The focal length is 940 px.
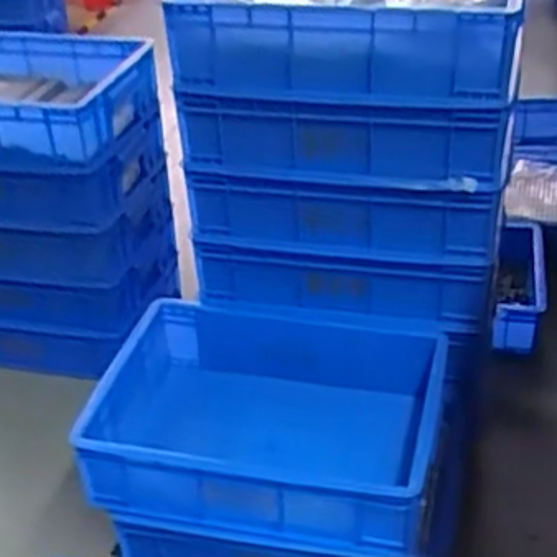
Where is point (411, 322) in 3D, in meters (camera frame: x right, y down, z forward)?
(0.174, 0.057, 1.227)

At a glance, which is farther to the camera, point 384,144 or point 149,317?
point 149,317

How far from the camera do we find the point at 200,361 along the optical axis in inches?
51.62

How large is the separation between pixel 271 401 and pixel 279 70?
0.462 meters

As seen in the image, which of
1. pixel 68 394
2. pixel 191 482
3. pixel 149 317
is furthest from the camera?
pixel 68 394

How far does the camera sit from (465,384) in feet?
4.108

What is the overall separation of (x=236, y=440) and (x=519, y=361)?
22.13 inches

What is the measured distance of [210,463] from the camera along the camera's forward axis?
103.3 centimetres

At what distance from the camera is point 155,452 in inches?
41.14

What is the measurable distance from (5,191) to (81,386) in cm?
39.1

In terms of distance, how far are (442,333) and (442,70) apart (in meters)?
0.361

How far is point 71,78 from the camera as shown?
1.689 meters

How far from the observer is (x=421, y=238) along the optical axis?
3.803 feet

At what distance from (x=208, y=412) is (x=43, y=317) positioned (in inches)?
17.74

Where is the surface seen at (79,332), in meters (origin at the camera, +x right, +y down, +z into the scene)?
(-0.340, 0.092, 1.609)

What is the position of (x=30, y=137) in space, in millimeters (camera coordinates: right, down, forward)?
(-371, -210, 1424)

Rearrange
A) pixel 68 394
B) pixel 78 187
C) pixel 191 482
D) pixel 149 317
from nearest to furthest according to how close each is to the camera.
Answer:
pixel 191 482 → pixel 149 317 → pixel 78 187 → pixel 68 394

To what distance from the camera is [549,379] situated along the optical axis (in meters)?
1.524

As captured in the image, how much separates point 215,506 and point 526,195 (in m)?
1.067

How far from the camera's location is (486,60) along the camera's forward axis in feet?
3.281

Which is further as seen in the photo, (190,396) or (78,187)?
(78,187)

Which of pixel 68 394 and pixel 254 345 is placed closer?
pixel 254 345

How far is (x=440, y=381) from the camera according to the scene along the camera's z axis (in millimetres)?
1260
